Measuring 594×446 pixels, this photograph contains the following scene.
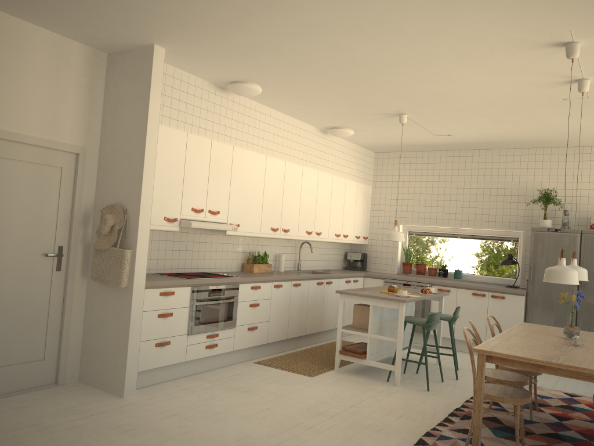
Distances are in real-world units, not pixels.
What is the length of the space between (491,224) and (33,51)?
6.12 metres

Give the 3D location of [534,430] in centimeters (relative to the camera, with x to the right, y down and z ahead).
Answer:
(190, 168, 411)

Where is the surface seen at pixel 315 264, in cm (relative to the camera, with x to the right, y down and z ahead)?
(28, 68, 776)

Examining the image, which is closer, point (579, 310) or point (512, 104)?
point (512, 104)

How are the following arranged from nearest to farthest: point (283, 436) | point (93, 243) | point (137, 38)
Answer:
point (283, 436) < point (137, 38) < point (93, 243)

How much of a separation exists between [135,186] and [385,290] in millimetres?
2947

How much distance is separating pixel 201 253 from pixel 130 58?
86.9 inches

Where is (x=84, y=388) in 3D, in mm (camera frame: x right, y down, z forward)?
(-1777, 1420, 4312)

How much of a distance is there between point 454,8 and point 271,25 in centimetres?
126

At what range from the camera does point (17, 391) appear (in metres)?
4.07

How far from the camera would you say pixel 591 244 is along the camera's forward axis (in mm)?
6298

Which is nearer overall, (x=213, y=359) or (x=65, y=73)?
(x=65, y=73)

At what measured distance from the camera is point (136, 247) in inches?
165

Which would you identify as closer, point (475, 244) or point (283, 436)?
point (283, 436)

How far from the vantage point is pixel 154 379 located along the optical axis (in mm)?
4555

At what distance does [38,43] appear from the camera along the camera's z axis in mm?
4061

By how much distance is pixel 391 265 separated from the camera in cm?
825

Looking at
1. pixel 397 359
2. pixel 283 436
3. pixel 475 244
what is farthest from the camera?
pixel 475 244

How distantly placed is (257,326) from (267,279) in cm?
52

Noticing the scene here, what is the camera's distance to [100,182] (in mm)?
4518

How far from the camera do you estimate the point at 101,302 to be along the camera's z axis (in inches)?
173

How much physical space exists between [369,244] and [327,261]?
2.88ft

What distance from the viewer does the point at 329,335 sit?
7.19 meters
